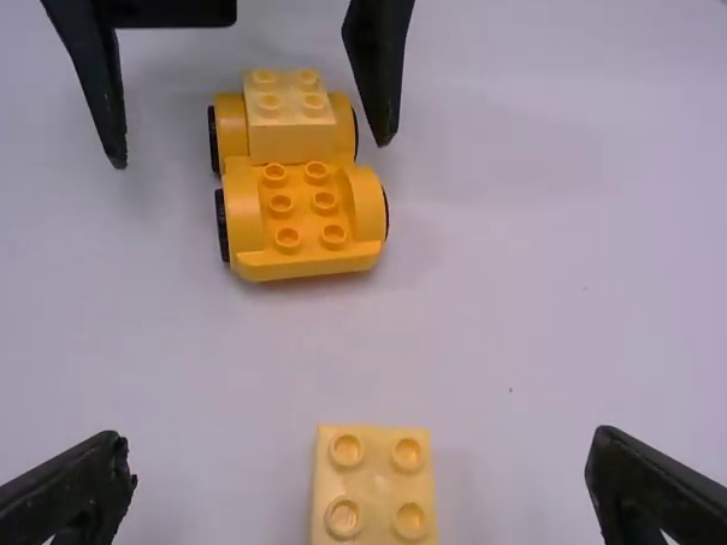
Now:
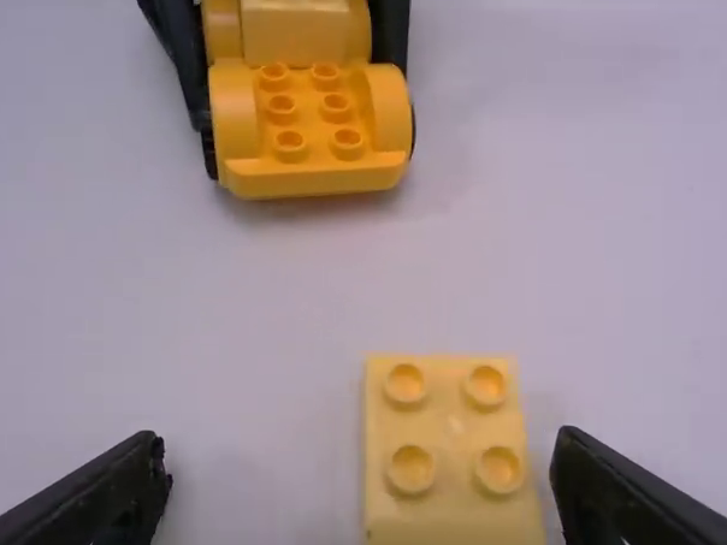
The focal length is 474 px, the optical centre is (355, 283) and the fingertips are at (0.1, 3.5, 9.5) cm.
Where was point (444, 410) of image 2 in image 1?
[374, 472]
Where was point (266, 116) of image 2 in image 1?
[268, 212]
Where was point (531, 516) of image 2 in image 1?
out of view
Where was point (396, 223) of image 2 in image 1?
[372, 297]
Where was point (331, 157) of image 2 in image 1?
[320, 248]
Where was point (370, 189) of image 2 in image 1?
[350, 271]
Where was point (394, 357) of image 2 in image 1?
[339, 429]
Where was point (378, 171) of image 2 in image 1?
[357, 258]
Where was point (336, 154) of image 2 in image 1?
[324, 246]
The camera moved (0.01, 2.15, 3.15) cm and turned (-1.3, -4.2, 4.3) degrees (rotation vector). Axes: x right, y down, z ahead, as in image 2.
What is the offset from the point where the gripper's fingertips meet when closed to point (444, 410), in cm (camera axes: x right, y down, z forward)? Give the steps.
In image 1: (374, 472)
Lens distortion: small
Without the rotation = (374, 472) rotated by (1.3, 4.2, -4.3) degrees = (422, 458)
Parallax in y = 458 − 410 = 48 px
Pixels from centre = 458 − 283 = 175 px
Depth = (focal length × move down − pixels from centre × move ahead) ÷ parallax = (474 × 2.15 − 175 × 3.15) ÷ 48 = (1019.1 − 551.25) ÷ 48 = 467.85 ÷ 48 = 9.7 cm
Right of the camera = (x − centre x) × depth ÷ focal length = (444 − 355) × 9.7 ÷ 474 = 1.8 cm
Down from the camera = (y − centre y) × depth ÷ focal length = (410 − 283) × 9.7 ÷ 474 = 2.6 cm
From the fingertips = (right, down, depth) − fingertips = (1.8, 2.6, 9.7) − (0.1, 3.5, 9.5) = (1.7, -0.9, 0.2) cm
Between the fingers? maybe
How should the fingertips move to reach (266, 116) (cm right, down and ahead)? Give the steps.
In image 1: (268, 212)
Lens distortion: small
Without the rotation = (268, 212) rotated by (1.3, 4.2, -4.3) degrees = (298, 207)
Parallax in y = 207 − 116 = 91 px
Pixels from centre = 207 − 283 = -76 px
Depth = (focal length × move down − pixels from centre × move ahead) ÷ parallax = (474 × 2.15 − (-76) × 3.15) ÷ 91 = (1019.1 − (-239.4)) ÷ 91 = 1258.5 ÷ 91 = 13.8 cm
Right of the camera = (x − centre x) × depth ÷ focal length = (266 − 355) × 13.8 ÷ 474 = -2.6 cm
Down from the camera = (y − centre y) × depth ÷ focal length = (116 − 283) × 13.8 ÷ 474 = -4.9 cm
From the fingertips = (right, down, depth) − fingertips = (-2.6, -4.9, 13.8) − (0.1, 3.5, 9.5) = (-2.7, -8.4, 4.3) cm
Between the fingers? no
